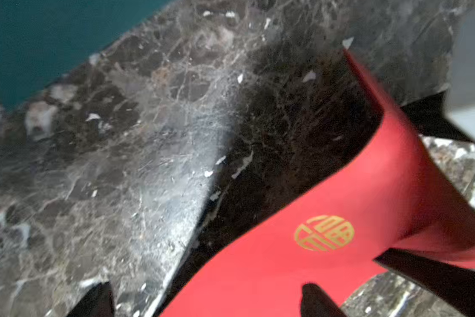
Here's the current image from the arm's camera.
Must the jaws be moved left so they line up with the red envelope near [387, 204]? No
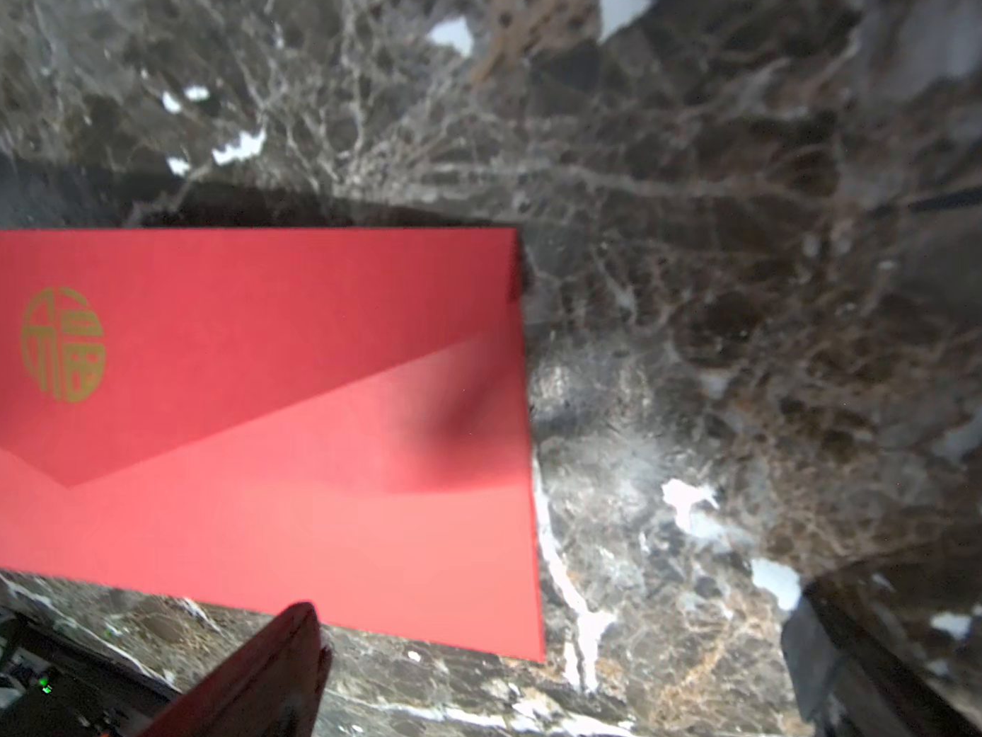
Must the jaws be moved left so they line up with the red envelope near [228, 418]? Yes
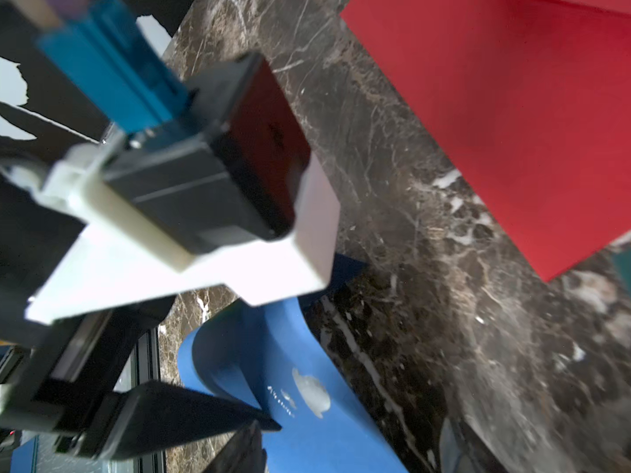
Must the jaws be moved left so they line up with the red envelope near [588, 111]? No
